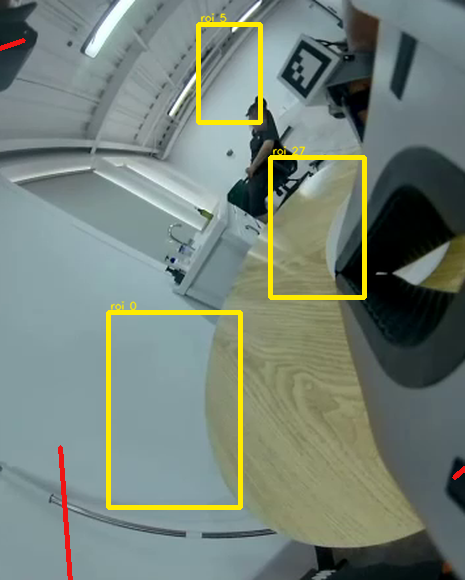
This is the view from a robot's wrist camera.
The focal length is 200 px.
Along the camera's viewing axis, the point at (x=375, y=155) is 5.6 cm out.
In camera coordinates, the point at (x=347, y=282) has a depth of 9.1 cm.
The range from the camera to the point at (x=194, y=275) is 91.8 cm.
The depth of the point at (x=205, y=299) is 99.5 cm.
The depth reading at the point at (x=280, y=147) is 122.0 cm.
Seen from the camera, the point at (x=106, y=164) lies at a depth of 151.1 cm.
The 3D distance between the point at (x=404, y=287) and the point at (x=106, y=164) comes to 226.9 cm.
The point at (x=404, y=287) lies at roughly 8.2 cm from the camera.
